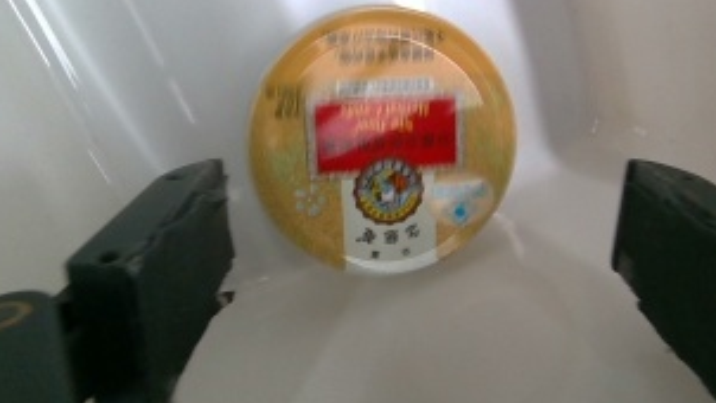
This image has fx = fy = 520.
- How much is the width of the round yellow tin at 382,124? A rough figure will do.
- About 0.06 metres.
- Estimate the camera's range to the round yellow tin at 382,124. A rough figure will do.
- About 0.13 metres.
